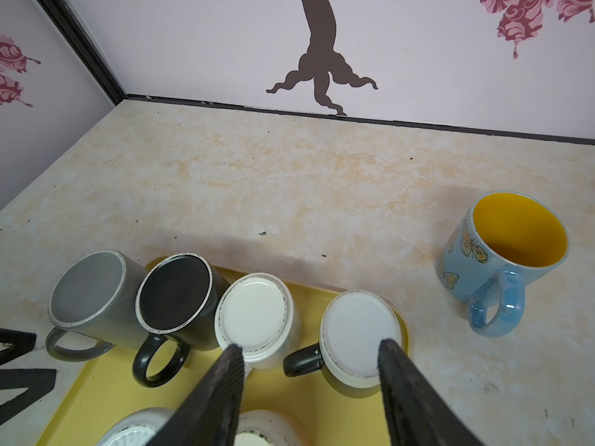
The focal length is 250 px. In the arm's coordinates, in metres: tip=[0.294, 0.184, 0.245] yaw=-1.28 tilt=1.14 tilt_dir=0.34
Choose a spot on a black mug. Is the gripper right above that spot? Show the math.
Black mug: at (174, 294)
Spot straight below the gripper: (330, 399)
Gap right in the image ≈ -0.151 m
Gap up in the image ≈ 0.080 m
Image right, in the arm's axes = (cos(yaw), sin(yaw)) = (cos(-1.28), sin(-1.28)) = (0.287, -0.958)
Image up, in the arm's axes = (-sin(yaw), cos(yaw)) = (0.958, 0.287)
Move = gap right × image right + gap up × image up = -0.151 × (0.287, -0.958) + 0.080 × (0.958, 0.287) = (0.033, 0.168) m
New position = tip + move = (0.294, 0.184) + (0.033, 0.168) = (0.327, 0.352) m
Length of the move = √(0.033² + 0.168²) = 0.171 m
Lined up (within 0.02 m)? 0.171 ≥ 0.02, so no
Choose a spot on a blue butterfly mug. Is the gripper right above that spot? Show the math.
Blue butterfly mug: at (466, 251)
Spot straight below the gripper: (330, 399)
Gap right in the image ≈ 0.154 m
Gap up in the image ≈ 0.113 m
Image right, in the arm's axes = (cos(yaw), sin(yaw)) = (cos(-1.28), sin(-1.28)) = (0.287, -0.958)
Image up, in the arm's axes = (-sin(yaw), cos(yaw)) = (0.958, 0.287)
Move = gap right × image right + gap up × image up = 0.154 × (0.287, -0.958) + 0.113 × (0.958, 0.287) = (0.152, -0.115) m
New position = tip + move = (0.294, 0.184) + (0.152, -0.115) = (0.446, 0.069) m
Length of the move = √(0.152² + (-0.115)²) = 0.191 m
Lined up (within 0.02 m)? 0.191 ≥ 0.02, so no
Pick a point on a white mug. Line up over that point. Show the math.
White mug: at (252, 313)
Spot straight below the gripper: (330, 399)
Gap right in the image ≈ -0.072 m
Gap up in the image ≈ 0.064 m
Image right, in the arm's axes = (cos(yaw), sin(yaw)) = (cos(-1.28), sin(-1.28)) = (0.287, -0.958)
Image up, in the arm's axes = (-sin(yaw), cos(yaw)) = (0.958, 0.287)
Move = gap right × image right + gap up × image up = -0.072 × (0.287, -0.958) + 0.064 × (0.958, 0.287) = (0.041, 0.087) m
New position = tip + move = (0.294, 0.184) + (0.041, 0.087) = (0.335, 0.271) m
Length of the move = √(0.041² + 0.087²) = 0.096 m
Lined up before the move (within 0.02 m)? 0.096 ≥ 0.02, so no
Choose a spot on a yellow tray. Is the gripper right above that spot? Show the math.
Yellow tray: at (90, 398)
Spot straight below the gripper: (330, 399)
Gap right in the image ≈ -0.281 m
Gap up in the image ≈ 0.005 m
Image right, in the arm's axes = (cos(yaw), sin(yaw)) = (cos(-1.28), sin(-1.28)) = (0.287, -0.958)
Image up, in the arm's axes = (-sin(yaw), cos(yaw)) = (0.958, 0.287)
Move = gap right × image right + gap up × image up = -0.281 × (0.287, -0.958) + 0.005 × (0.958, 0.287) = (-0.076, 0.271) m
New position = tip + move = (0.294, 0.184) + (-0.076, 0.271) = (0.218, 0.455) m
Length of the move = √((-0.076)² + 0.271²) = 0.281 m
Lined up (within 0.02 m)? 0.281 ≥ 0.02, so no
